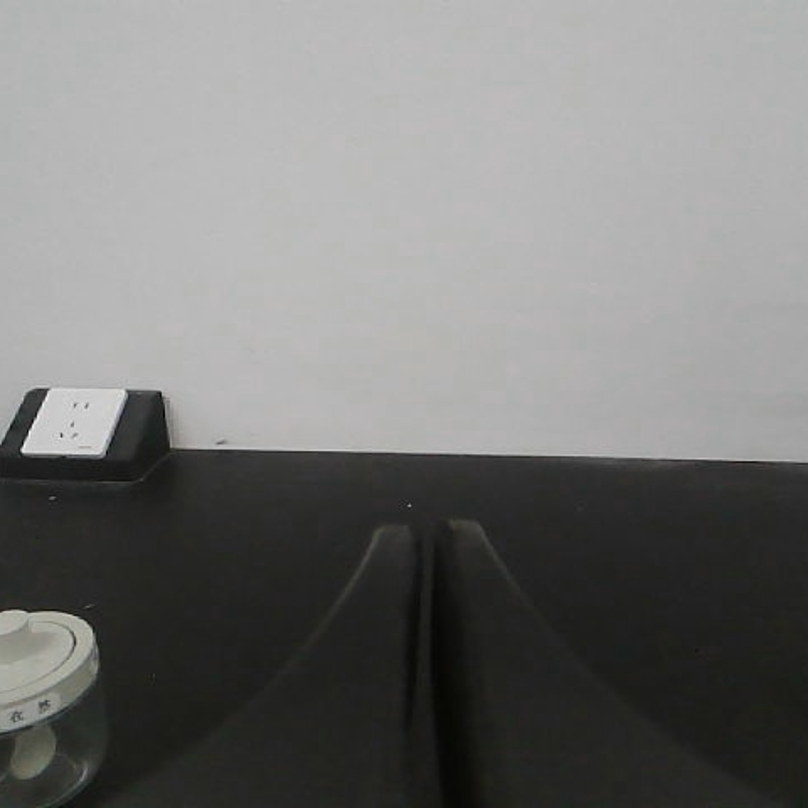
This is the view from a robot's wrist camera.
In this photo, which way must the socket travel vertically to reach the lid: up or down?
Down
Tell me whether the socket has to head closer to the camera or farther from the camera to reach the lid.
Closer
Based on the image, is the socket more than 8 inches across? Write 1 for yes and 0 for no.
0
